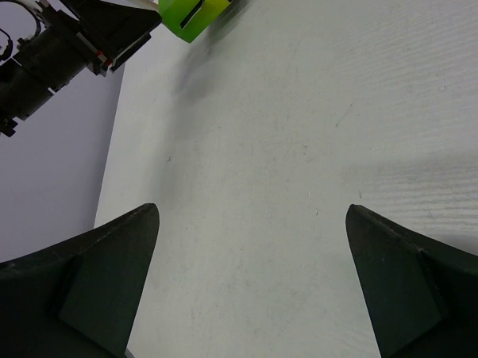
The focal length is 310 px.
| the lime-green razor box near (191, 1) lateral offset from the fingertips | Left 7.2 cm |
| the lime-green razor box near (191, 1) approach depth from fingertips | 32.1 cm |
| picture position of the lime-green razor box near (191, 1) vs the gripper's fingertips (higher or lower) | Higher |
